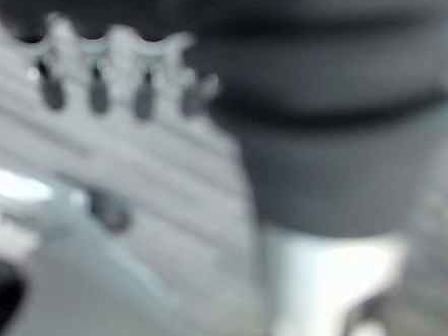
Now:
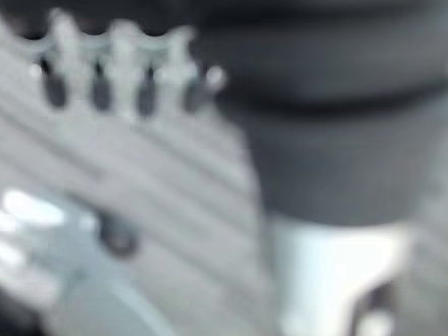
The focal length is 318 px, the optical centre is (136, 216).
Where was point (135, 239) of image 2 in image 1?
[127, 213]
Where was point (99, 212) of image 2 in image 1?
[90, 190]
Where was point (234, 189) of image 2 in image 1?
[219, 153]
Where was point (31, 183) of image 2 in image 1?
[16, 166]
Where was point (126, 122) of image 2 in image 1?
hidden
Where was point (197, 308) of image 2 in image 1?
[193, 273]
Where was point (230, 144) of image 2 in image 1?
hidden
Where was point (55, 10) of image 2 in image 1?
on the gripper
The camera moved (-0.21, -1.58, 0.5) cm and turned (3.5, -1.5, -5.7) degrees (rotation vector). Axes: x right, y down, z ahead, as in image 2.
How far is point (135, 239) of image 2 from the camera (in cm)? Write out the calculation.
In image 1: (127, 213)
Lens distortion: small
With the camera's turn undone = (127, 213) rotated by (-3.5, 1.5, 5.7) degrees = (135, 232)
Shift in y = 232 - 239 = -7 px, too small to triangulate
Depth by eye ~ 59.7 cm
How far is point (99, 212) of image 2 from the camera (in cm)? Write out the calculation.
In image 1: (90, 190)
Lens distortion: small
With the camera's turn undone = (90, 190) rotated by (-3.5, 1.5, 5.7) degrees = (100, 206)
Shift in y = 206 - 212 = -6 px, too small to triangulate
Depth by eye ~ 60.2 cm
